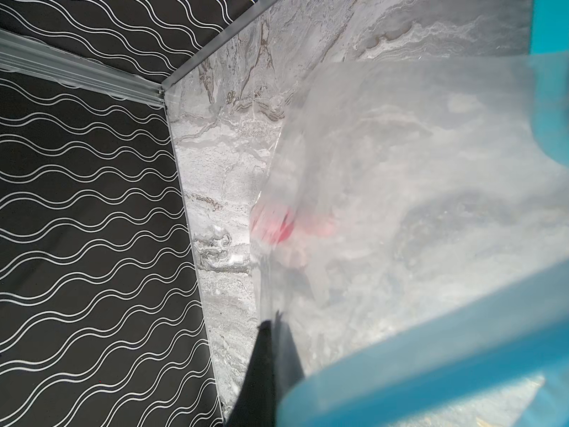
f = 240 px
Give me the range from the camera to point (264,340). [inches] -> 3.3 in.
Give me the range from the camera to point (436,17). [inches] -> 9.7 in.
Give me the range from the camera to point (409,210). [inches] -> 11.1 in.
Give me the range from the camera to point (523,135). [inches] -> 9.0 in.
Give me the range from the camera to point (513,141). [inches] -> 9.1 in.
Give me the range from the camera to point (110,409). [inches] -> 15.3 in.
